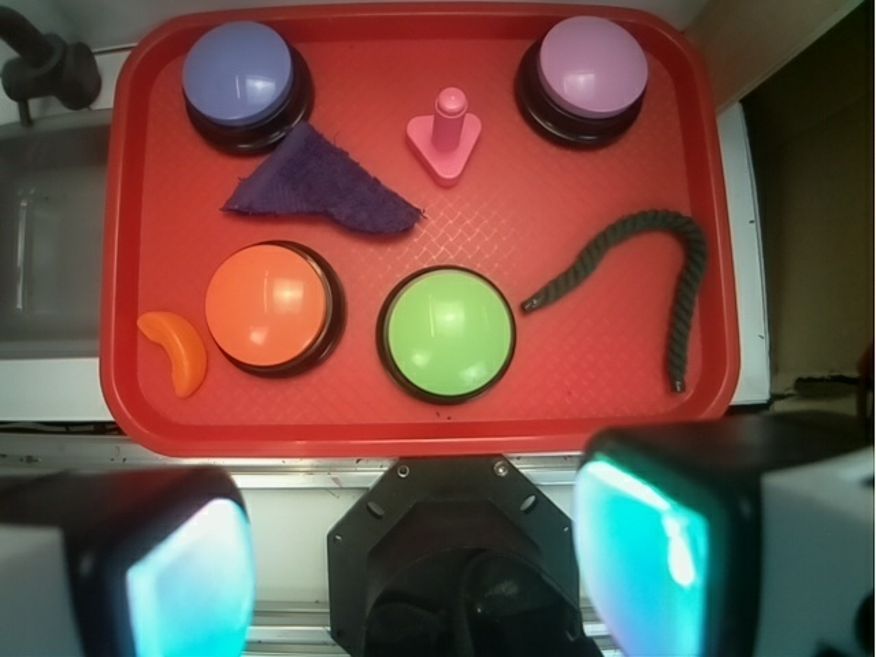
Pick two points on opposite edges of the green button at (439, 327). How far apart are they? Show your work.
Actual size ≈ 8.4 cm
Opposite edges: (398, 286), (495, 383)
Size in pixels = √((495 − 398)² + (383 − 286)²) = 137 px
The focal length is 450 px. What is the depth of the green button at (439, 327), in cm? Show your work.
Distance from the camera = focal length × actual size ÷ size in pixels = 450 × 8.4 ÷ 137 = 27.6 cm
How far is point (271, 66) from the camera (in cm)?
28.2
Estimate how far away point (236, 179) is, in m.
0.312
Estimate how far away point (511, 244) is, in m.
0.309
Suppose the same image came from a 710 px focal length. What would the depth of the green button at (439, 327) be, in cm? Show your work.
Distance from the camera = focal length × actual size ÷ size in pixels = 710 × 8.4 ÷ 137 = 43.5 cm
